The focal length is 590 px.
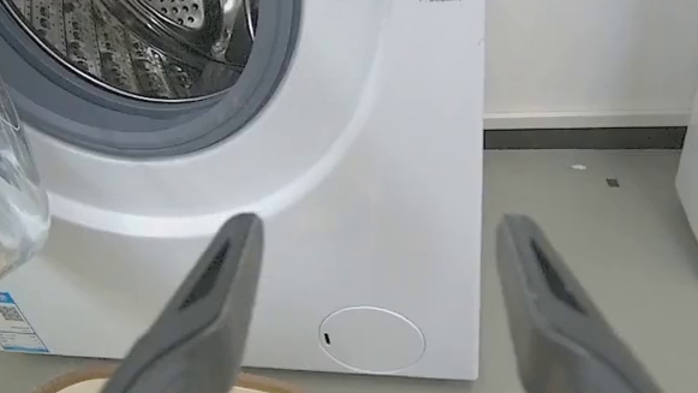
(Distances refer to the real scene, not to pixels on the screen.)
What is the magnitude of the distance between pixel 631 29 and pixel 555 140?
21.6 centimetres

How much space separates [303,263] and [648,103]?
68.2 centimetres

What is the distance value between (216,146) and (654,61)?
716 millimetres

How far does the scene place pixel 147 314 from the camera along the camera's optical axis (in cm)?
66.4

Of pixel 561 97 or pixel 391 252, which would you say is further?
pixel 561 97

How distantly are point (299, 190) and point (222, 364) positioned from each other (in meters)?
0.436

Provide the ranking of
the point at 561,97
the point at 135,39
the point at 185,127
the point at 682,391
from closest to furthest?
the point at 185,127 → the point at 682,391 → the point at 135,39 → the point at 561,97

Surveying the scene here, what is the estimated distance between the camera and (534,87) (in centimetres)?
96.4

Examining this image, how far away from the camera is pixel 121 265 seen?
2.027ft

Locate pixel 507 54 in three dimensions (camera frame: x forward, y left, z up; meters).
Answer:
(0.939, -0.255, 0.229)

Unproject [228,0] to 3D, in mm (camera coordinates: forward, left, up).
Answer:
(843, 170, 279)

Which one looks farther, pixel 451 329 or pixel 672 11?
pixel 672 11

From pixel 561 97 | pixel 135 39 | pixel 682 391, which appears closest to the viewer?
pixel 682 391

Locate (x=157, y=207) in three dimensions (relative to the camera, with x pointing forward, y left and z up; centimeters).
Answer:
(58.0, 18.5, -1.0)

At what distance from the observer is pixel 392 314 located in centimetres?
59.5

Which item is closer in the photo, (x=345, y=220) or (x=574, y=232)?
(x=345, y=220)

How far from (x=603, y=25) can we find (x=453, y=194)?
0.555 metres

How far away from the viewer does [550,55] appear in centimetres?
92.6

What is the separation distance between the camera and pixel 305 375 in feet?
2.287

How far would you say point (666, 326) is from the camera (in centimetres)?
70.4

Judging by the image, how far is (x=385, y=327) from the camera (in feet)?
1.998

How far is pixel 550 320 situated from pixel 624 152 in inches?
40.21

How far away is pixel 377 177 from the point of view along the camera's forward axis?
493mm
